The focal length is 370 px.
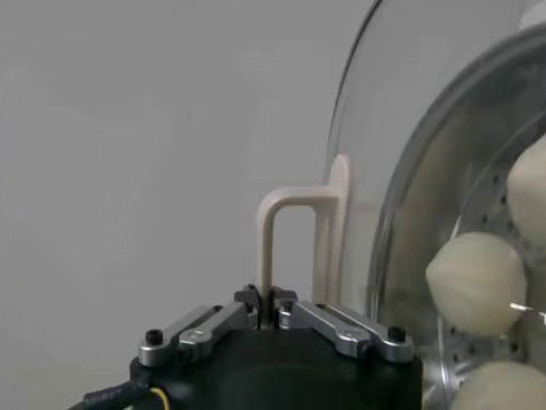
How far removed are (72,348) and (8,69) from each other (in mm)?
422

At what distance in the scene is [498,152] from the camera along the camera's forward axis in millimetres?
310

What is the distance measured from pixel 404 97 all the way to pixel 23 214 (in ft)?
1.949

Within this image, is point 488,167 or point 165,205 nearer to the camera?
point 488,167

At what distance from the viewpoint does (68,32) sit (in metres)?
0.505

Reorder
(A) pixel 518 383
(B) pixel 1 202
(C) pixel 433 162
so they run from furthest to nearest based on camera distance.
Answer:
(B) pixel 1 202 → (C) pixel 433 162 → (A) pixel 518 383

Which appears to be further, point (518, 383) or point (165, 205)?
point (165, 205)

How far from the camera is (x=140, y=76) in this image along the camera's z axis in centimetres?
51.9

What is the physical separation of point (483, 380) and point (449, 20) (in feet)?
1.679

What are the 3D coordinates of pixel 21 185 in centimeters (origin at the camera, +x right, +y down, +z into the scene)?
(-37.0, -2.9, 50.6)

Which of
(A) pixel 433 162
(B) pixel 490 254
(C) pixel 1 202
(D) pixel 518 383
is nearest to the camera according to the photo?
(D) pixel 518 383

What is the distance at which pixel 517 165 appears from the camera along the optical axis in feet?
0.726

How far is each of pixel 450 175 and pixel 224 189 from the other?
307 millimetres

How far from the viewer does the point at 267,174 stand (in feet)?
1.784

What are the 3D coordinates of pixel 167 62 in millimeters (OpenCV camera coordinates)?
(-155, -207, 523)

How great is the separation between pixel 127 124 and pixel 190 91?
0.104m

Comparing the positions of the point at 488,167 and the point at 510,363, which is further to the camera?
the point at 488,167

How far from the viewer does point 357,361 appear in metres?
0.152

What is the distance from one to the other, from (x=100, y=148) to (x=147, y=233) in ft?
0.464

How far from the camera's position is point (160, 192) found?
0.529 meters

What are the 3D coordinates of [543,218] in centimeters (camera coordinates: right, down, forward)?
(14.7, 0.8, 21.0)

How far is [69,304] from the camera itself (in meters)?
0.523

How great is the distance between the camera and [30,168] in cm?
50.7
